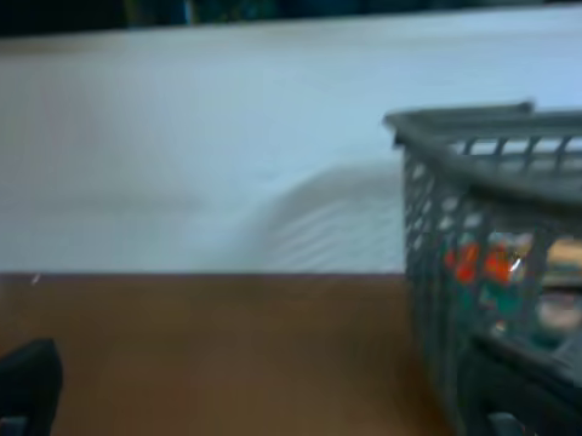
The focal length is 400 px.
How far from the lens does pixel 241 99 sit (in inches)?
22.05

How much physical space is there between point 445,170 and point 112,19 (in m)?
0.525

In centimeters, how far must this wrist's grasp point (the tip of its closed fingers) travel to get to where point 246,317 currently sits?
47.5

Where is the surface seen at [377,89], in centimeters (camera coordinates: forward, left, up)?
(55.0, -11.8, 17.7)

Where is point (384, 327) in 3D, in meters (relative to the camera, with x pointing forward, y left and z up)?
(0.533, -0.124, -0.146)

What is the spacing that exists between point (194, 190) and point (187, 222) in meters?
0.058

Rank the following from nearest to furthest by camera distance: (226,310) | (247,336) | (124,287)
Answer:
(247,336) < (226,310) < (124,287)

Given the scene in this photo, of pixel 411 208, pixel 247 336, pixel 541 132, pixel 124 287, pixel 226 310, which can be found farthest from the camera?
pixel 124 287

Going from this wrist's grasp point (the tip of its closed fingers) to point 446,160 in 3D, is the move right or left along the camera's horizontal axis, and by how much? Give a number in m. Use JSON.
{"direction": "right", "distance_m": 0.117}

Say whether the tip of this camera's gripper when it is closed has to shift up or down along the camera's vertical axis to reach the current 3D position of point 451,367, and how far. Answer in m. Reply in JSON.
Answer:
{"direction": "down", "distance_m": 0.101}

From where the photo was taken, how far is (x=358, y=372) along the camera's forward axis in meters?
0.459

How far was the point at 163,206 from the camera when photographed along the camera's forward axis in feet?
2.066

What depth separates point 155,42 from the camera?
0.531 meters

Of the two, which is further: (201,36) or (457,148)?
(201,36)

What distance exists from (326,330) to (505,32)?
1.473 ft

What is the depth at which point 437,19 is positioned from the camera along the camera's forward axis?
0.517m

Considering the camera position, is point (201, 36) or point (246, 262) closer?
point (201, 36)

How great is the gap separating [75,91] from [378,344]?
55.4cm

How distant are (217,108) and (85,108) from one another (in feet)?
0.660

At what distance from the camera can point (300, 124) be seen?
572 millimetres

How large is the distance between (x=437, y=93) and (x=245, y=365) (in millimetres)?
437

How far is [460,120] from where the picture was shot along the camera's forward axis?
0.444m

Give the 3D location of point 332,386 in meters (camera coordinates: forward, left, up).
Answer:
(0.439, -0.046, -0.188)

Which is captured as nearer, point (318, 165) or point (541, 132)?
point (541, 132)

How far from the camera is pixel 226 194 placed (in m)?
0.619

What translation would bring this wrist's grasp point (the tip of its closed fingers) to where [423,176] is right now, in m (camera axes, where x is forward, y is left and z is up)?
(0.276, -0.129, 0.072)

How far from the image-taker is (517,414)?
74mm
